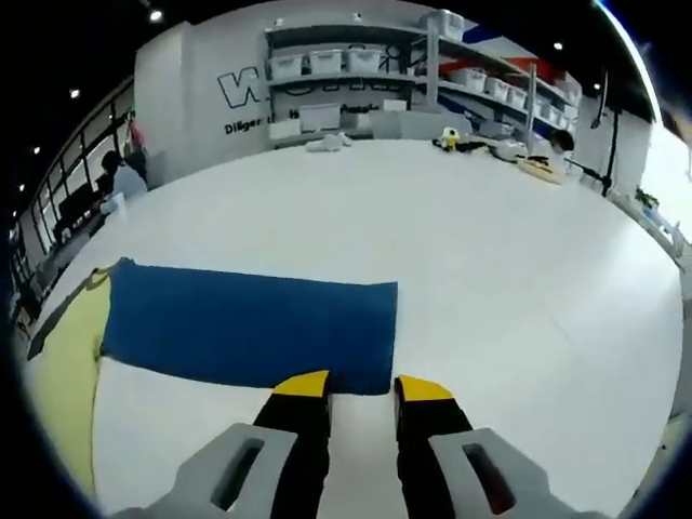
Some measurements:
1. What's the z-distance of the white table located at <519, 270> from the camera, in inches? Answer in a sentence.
The white table located at <519, 270> appears at a camera distance of 7.9 inches.
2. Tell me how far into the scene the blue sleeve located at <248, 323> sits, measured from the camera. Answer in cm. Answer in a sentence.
The blue sleeve located at <248, 323> lies at roughly 15.9 centimeters from the camera.
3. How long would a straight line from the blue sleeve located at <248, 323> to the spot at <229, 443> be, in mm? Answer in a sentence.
Between the blue sleeve located at <248, 323> and the spot at <229, 443>, the distance is 119 millimeters.
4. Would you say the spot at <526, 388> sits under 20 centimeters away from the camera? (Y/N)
Y
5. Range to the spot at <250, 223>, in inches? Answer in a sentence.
The spot at <250, 223> lies at roughly 11.8 inches from the camera.
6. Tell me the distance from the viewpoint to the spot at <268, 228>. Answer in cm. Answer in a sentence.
Measured from the camera, the spot at <268, 228> is 28.1 centimeters away.
